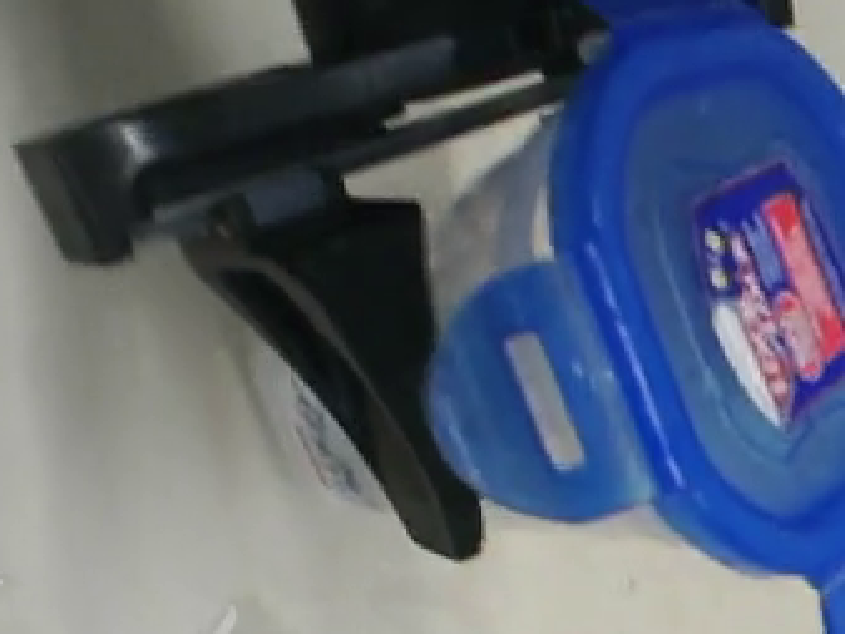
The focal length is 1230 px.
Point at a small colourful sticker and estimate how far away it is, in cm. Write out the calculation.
Position in the image: (773, 276)
Endpoints: (726, 187), (821, 397)
Span in pixels = sqrt((821 - 726)^2 + (397 - 187)^2) = 230 px
Physical span ≈ 3.3 cm
Depth = focal length * physical span / span in pixels = 1230 * 3.3 / 230 = 17.6 cm
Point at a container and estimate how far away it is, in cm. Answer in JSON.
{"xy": [690, 327], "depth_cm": 16.4}
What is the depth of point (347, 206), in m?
0.21
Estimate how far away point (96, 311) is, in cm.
32.4
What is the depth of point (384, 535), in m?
0.36
